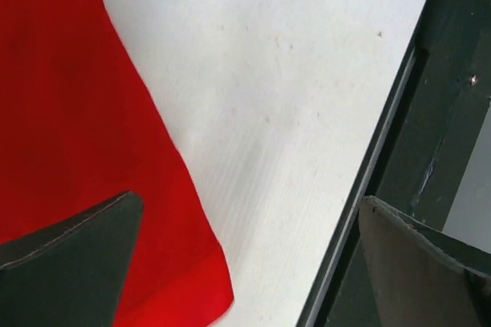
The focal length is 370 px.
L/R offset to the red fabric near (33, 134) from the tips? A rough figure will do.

left by 10 centimetres

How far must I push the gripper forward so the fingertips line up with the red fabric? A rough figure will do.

3 centimetres

